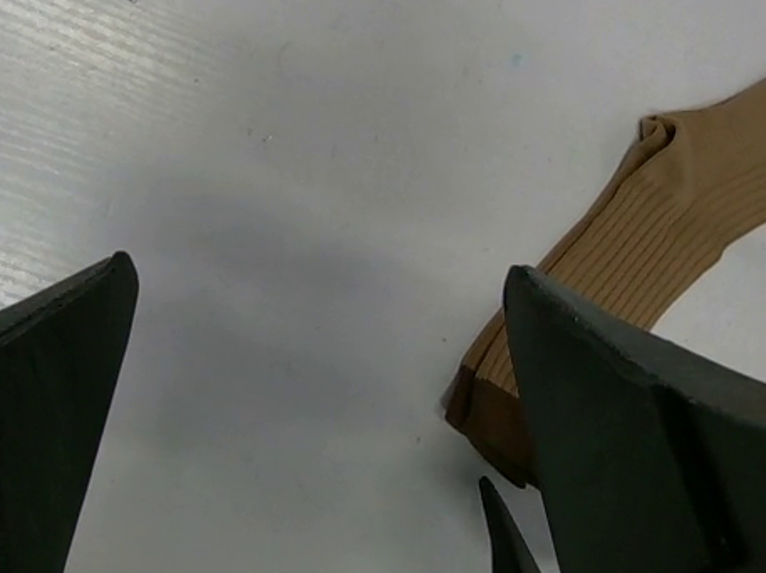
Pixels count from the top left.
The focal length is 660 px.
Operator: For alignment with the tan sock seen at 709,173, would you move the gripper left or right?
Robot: Right, as far as I can tell.
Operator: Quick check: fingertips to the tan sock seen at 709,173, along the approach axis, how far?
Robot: 156 mm more.
